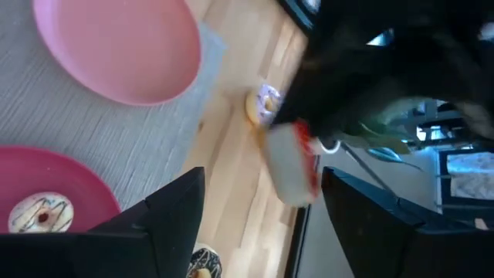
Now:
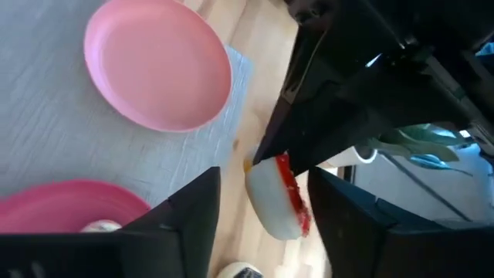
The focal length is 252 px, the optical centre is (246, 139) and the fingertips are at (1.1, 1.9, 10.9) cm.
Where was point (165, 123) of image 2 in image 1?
[125, 95]
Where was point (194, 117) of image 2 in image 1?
[158, 93]
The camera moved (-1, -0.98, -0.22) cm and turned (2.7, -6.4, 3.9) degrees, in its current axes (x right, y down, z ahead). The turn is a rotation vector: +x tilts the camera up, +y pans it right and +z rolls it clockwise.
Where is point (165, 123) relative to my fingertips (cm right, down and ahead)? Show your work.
Match in image 1: (125, 95)
Lens distortion: small
Corrected for the turn = (125, 95) rotated by (-2.7, 6.4, -3.9) degrees = (156, 116)
Shift in x = 156 - 165 = -9 px, too small to triangulate
Estimated depth ≈ 33.6 cm
Right of the camera = (x - centre x) · depth / focal length = (165 - 246) · 33.6 / 252 = -10.8 cm
Down from the camera = (y - centre y) · depth / focal length = (123 - 139) · 33.6 / 252 = -2.1 cm
From the fingertips = (right, down, depth) - fingertips = (-10.8, -2.1, 33.6) - (1.1, 1.9, 10.9) = (-11.9, -4.0, 22.7) cm
Between the fingers? no
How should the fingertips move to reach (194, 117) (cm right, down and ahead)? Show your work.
Match in image 1: (158, 93)
Lens distortion: small
Corrected for the turn = (158, 93) rotated by (-2.7, 6.4, -3.9) degrees = (187, 111)
Shift in x = 187 - 194 = -7 px, too small to triangulate
Estimated depth ≈ 36.0 cm
Right of the camera = (x - centre x) · depth / focal length = (194 - 246) · 36.0 / 252 = -7.4 cm
Down from the camera = (y - centre y) · depth / focal length = (117 - 139) · 36.0 / 252 = -3.1 cm
From the fingertips = (right, down, depth) - fingertips = (-7.4, -3.1, 36.0) - (1.1, 1.9, 10.9) = (-8.5, -5.0, 25.1) cm
Between the fingers? no
